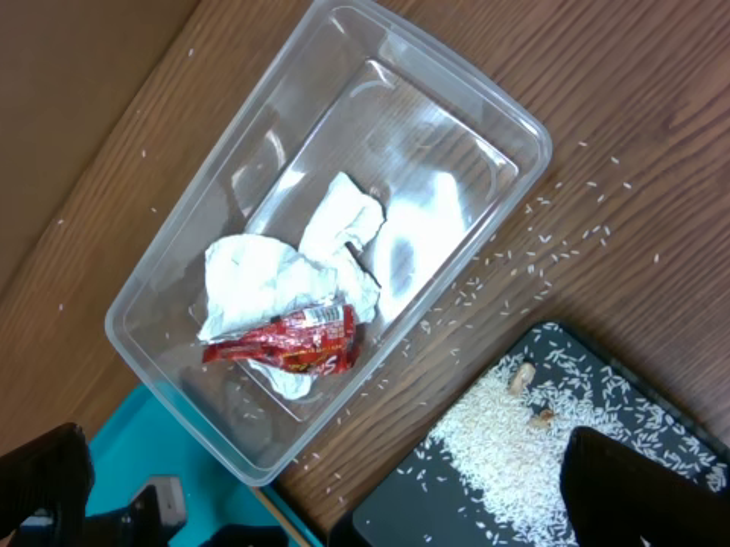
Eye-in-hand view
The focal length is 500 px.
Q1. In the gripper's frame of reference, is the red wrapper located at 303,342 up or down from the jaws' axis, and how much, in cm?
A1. 15.5 cm down.

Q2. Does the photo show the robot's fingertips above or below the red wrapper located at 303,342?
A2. Below.

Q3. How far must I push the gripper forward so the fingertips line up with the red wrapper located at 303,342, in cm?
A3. Approx. 28.0 cm.

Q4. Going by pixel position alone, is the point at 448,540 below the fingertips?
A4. Yes.

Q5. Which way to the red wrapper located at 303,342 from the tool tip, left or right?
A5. Left.

